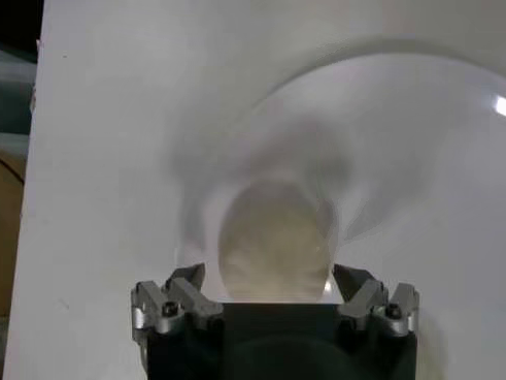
Question: how far away is the bun near (276, 247) from the camera in this shot
Answer: 0.248m

Question: How far is point (140, 90) from where the picture was taken?
Answer: 0.268m

Question: How far apart, point to point, are point (366, 203) and point (25, 198)?
Answer: 0.273m

Question: What is the depth value of point (156, 297)?
Answer: 0.162m

Question: Please tell me the depth of point (148, 269) as seen from the camera.
Answer: 0.268m

Question: How far away does point (25, 198) sit from the point where this was shot?
Answer: 0.274m

